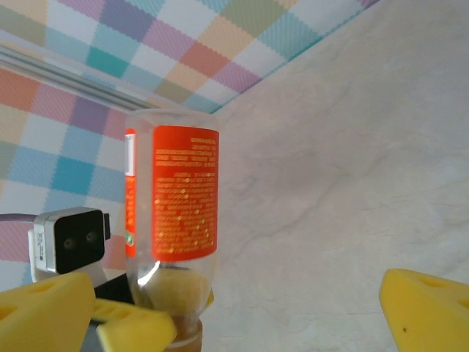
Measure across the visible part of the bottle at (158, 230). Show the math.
True span ≈ 5.3 cm
Edge pixels: (126, 230), (216, 230)
Span in pixels = 216 - 126 = 90 px
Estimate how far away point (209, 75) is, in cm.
69.5
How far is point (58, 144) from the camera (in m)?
0.727
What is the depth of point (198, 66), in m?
0.667
